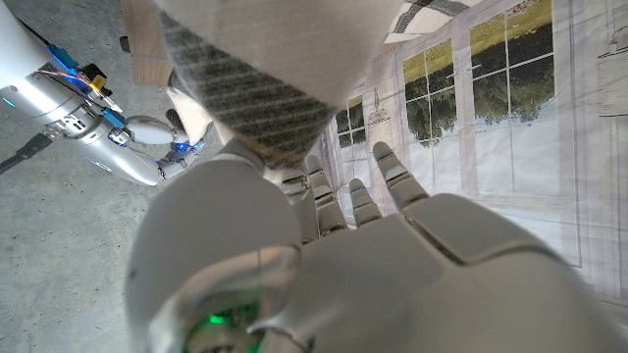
Which of the spot at pixel (82, 338) or the spot at pixel (149, 25) is the shorter distance from the camera? Format: JSON
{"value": "spot at pixel (149, 25)"}
Camera distance of the spot at pixel (504, 157), in cm? Format: JSON
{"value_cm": 54.9}
Where along the depth axis is the spot at pixel (424, 84), counting from the camera, in cm? Format: JSON
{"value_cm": 68.9}
Tell me which of the spot at pixel (104, 209) and the spot at pixel (568, 132) is more distant from the lens. Format: JSON
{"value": "spot at pixel (104, 209)"}
Quick one: depth of the spot at pixel (519, 94), in cm? Format: JSON
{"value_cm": 51.4}
